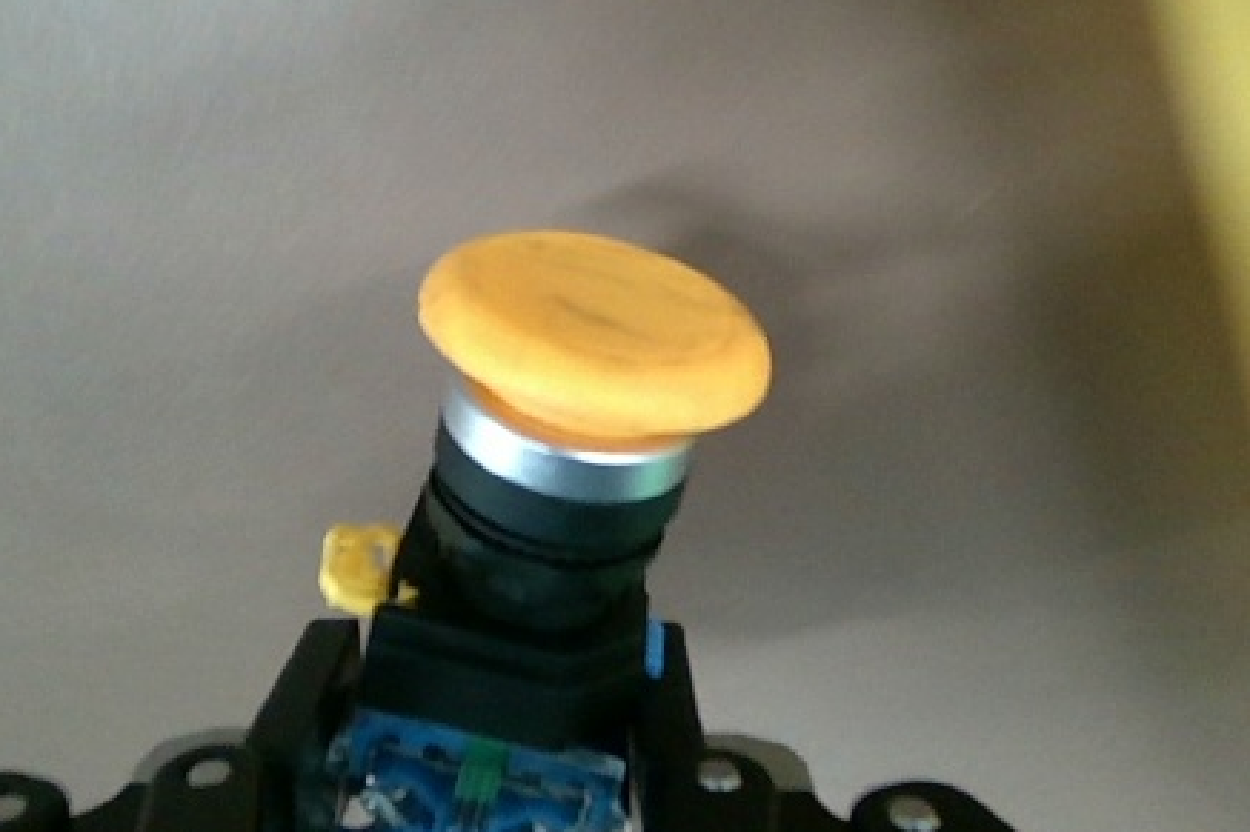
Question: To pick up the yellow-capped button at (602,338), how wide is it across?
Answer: 3.8 cm

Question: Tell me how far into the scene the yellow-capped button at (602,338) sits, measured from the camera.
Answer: 12.1 cm

